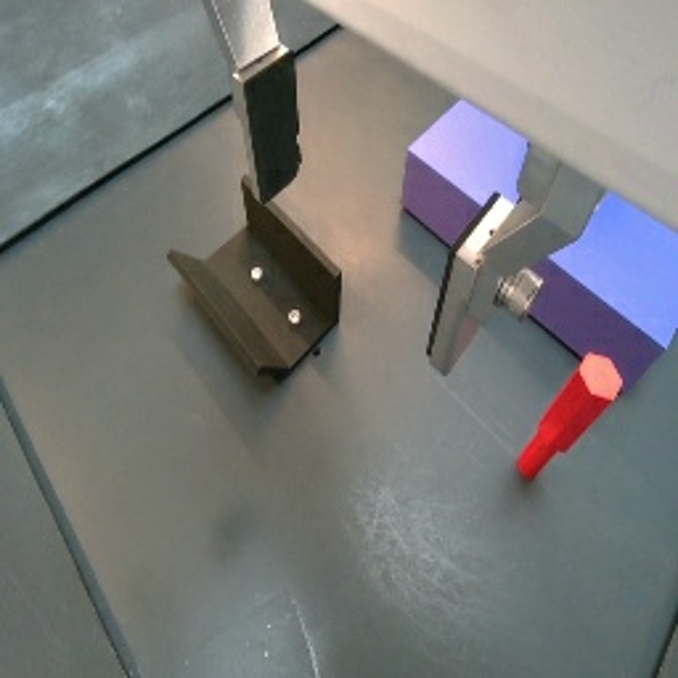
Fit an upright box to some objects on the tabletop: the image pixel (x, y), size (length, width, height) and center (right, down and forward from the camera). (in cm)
1. red hexagonal peg: [594, 385], [2.1, 2.0, 10.0], [13.9, 4.3, 26.3] cm
2. black metal bracket: [271, 292], [12.5, 8.7, 4.6], [-7.2, -3.5, 34.4] cm

